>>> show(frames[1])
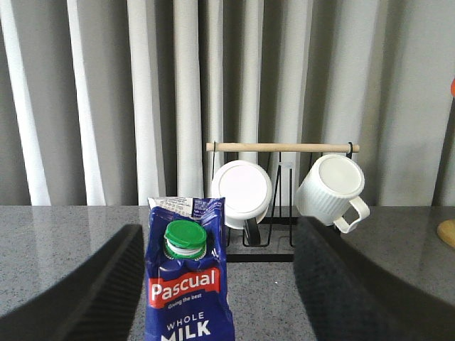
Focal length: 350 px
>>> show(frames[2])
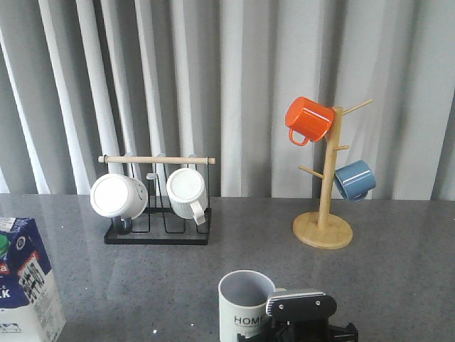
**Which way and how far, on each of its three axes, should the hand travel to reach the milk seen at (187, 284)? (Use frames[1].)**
Left: 2.6 cm / down: 9.7 cm / forward: 10.1 cm

